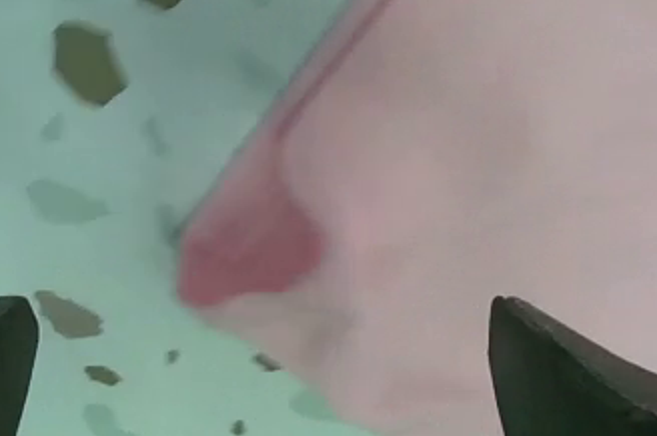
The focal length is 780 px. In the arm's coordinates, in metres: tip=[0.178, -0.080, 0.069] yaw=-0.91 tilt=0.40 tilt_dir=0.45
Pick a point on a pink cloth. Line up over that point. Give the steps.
Pink cloth: at (623, 89)
Spot straight below the gripper: (247, 182)
Error right in the image ≈ 0.098 m
Error up in the image ≈ 0.023 m
Image right, in the arm's axes = (cos(yaw), sin(yaw)) = (cos(-0.91), sin(-0.91)) = (0.614, -0.790)
Image up, in the arm's axes = (-sin(yaw), cos(yaw)) = (0.790, 0.614)
Move = error right × image right + error up × image up = 0.098 × (0.614, -0.790) + 0.023 × (0.790, 0.614) = (0.078, -0.063) m
Target = tip + move = (0.178, -0.080) + (0.078, -0.063) = (0.256, -0.143) m
Length of the move = √(0.078² + (-0.063)²) = 0.100 m
Lined up already (within 0.02 m)? 0.100 ≥ 0.02, so no
